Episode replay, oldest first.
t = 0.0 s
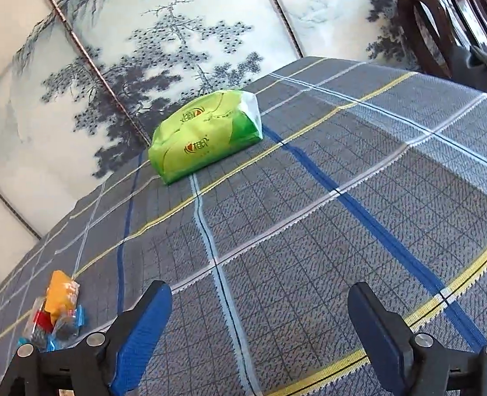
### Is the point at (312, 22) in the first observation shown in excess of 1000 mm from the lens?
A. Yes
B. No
B.

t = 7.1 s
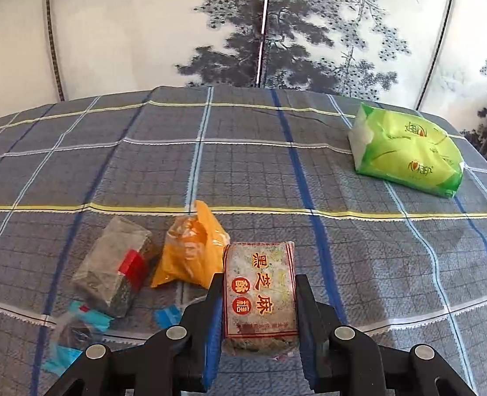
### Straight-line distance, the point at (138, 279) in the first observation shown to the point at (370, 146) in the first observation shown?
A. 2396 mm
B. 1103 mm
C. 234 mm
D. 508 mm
C.

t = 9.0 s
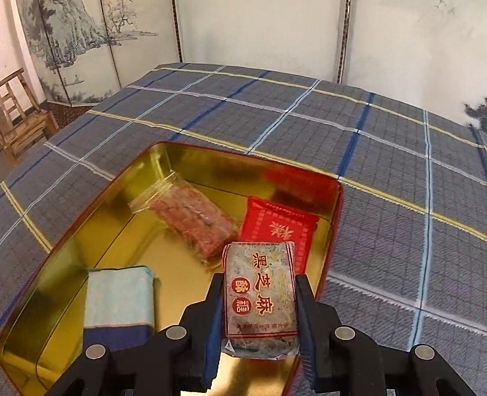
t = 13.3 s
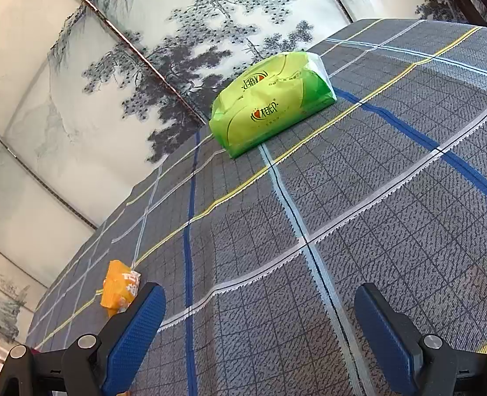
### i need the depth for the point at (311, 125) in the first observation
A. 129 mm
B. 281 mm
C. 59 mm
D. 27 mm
B.

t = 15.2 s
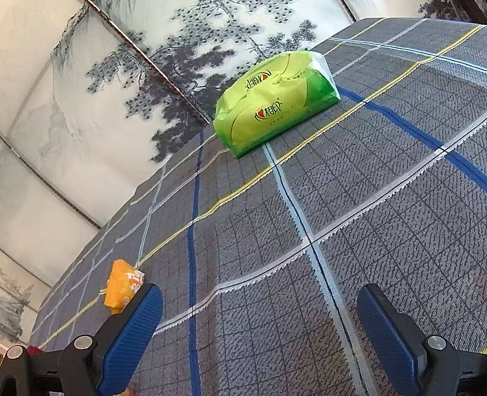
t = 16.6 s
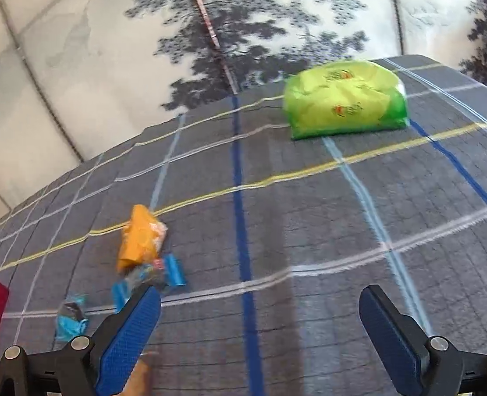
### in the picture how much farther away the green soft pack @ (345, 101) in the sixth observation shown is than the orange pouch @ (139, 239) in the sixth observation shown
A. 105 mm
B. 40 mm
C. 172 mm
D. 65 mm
B.

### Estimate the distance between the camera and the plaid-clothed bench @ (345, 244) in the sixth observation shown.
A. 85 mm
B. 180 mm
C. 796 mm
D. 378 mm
B.

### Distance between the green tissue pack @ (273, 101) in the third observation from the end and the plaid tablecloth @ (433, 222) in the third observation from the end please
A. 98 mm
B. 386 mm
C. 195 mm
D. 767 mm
C.

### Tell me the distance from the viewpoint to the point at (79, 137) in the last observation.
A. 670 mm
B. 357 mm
A.

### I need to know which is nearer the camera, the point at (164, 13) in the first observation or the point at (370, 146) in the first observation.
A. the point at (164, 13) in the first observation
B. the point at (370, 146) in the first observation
B.

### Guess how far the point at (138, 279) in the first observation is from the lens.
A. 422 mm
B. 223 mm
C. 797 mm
B.

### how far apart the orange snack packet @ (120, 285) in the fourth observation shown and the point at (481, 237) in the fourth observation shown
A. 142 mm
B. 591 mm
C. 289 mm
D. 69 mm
C.

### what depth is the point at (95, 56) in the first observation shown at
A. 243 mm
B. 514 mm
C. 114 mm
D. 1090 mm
B.

